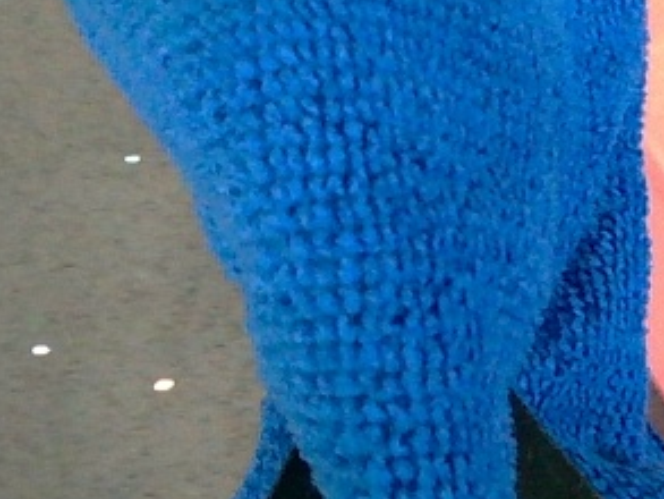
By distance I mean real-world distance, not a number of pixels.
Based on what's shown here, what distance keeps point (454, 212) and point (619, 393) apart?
0.192 feet

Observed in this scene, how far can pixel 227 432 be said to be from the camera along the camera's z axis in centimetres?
41.7

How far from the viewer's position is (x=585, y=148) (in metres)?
0.11

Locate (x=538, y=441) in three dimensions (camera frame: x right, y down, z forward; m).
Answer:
(0.018, 0.017, 0.080)

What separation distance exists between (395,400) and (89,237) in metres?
0.40

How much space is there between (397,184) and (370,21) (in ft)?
0.05

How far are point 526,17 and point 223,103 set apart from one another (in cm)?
4.0

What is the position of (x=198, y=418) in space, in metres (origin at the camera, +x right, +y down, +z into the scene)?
(-0.061, 0.076, 0.416)

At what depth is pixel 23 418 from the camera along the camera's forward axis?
15.47 inches

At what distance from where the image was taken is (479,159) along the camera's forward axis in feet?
0.26

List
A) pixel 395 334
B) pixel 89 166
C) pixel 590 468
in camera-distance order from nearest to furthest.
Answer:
pixel 395 334 < pixel 590 468 < pixel 89 166

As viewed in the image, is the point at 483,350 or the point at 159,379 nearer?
the point at 483,350

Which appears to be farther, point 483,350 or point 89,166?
point 89,166

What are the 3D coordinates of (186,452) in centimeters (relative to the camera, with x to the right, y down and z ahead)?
(-6.5, 9.0, 40.7)

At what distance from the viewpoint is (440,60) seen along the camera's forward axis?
0.08m

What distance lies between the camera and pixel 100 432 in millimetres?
400

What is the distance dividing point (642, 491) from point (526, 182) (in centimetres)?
4.1

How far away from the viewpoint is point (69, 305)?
16.63 inches

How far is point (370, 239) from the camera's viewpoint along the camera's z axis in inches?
2.69

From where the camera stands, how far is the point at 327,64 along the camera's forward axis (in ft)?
0.24

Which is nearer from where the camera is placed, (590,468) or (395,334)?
(395,334)

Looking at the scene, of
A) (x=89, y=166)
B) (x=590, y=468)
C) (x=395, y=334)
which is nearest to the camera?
(x=395, y=334)

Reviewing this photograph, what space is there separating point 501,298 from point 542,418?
0.04 meters
